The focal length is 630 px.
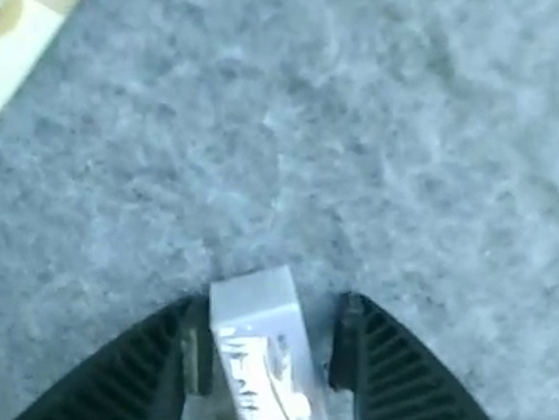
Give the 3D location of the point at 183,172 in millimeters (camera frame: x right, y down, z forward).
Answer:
(-17, -7, 111)

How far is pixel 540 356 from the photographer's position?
12.5 centimetres

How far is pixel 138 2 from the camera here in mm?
100

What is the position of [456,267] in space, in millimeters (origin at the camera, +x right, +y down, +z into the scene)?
(33, 11, 119)

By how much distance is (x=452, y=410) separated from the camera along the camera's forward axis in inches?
3.70

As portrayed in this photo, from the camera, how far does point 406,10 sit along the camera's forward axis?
102 mm

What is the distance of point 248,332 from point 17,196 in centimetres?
4.8

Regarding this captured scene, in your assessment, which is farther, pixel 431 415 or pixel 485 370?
pixel 485 370

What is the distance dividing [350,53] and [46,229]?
0.063 m

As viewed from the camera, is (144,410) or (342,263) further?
(342,263)

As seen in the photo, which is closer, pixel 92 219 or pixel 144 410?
pixel 144 410

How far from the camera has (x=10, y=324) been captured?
0.122m

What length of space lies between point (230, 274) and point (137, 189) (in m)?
0.024

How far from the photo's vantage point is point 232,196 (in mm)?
113

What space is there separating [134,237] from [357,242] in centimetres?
4.1

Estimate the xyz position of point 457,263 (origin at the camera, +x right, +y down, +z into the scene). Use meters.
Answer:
(0.033, 0.010, 0.119)

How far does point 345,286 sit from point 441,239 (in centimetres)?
2.0

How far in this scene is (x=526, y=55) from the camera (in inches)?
4.14

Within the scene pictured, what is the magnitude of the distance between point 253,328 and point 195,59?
0.151 ft

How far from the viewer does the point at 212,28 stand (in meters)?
0.102

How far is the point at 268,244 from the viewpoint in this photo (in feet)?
0.383
